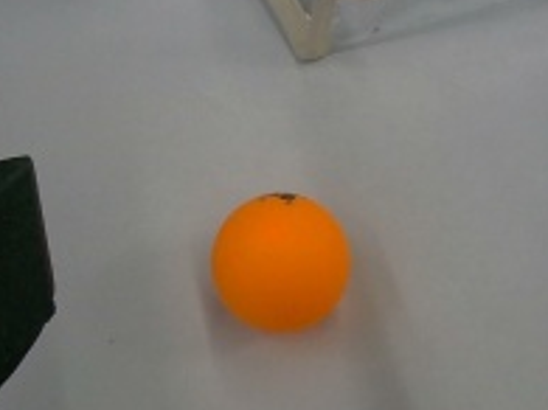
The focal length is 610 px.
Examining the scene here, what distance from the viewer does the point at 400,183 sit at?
0.213 meters

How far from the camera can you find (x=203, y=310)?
195 mm

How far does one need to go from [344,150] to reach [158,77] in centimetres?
8.0

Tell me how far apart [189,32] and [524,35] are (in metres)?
0.138

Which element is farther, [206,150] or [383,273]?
[206,150]

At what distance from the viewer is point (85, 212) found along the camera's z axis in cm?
21.5

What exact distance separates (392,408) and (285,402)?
3.1cm

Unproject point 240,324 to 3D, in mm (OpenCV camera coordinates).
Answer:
(-10, 37, 192)

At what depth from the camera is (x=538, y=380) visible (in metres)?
0.178

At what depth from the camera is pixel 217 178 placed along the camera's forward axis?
219 mm

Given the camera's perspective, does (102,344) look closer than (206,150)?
Yes

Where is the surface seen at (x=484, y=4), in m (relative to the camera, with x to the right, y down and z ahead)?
(0.090, -0.086, 0.254)

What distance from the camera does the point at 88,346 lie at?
192mm

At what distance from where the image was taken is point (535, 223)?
0.203 metres

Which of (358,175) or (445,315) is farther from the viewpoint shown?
(358,175)

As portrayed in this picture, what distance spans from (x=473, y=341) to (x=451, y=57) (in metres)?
0.116

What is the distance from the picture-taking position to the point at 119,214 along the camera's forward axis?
0.214 m

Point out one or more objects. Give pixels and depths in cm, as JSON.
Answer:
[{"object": "orange ball", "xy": [282, 262], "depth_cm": 16.6}]
